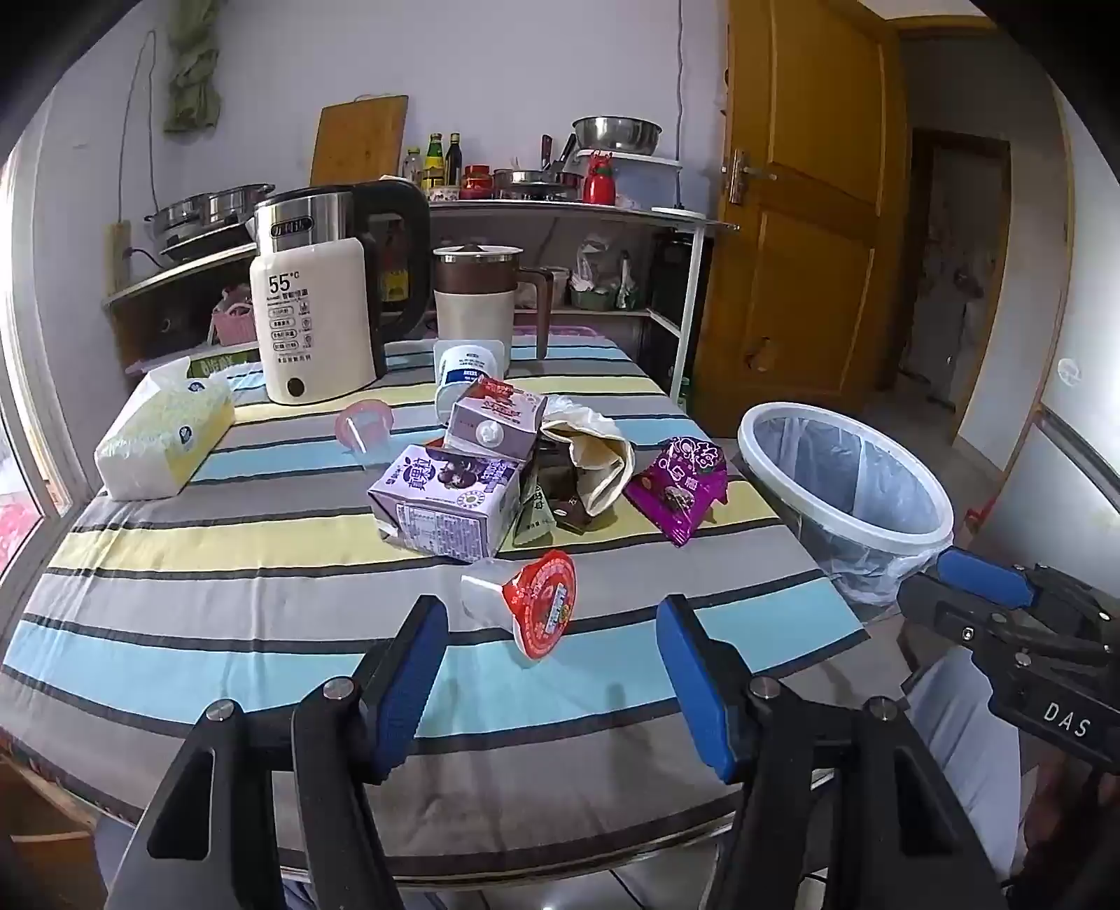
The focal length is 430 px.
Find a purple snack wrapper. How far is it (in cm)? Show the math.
Position in the image: (678, 488)
Edge pixels: (657, 457), (709, 507)
Size in the image = √((709 - 657)² + (507 - 457)²) = 72 px
Physical size ≈ 4.4 cm
Depth = focal length × physical size / size in the image = 430 × 4.4 / 72 = 26.3 cm
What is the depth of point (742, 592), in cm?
21.6
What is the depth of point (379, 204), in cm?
32.8
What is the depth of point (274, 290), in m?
0.311
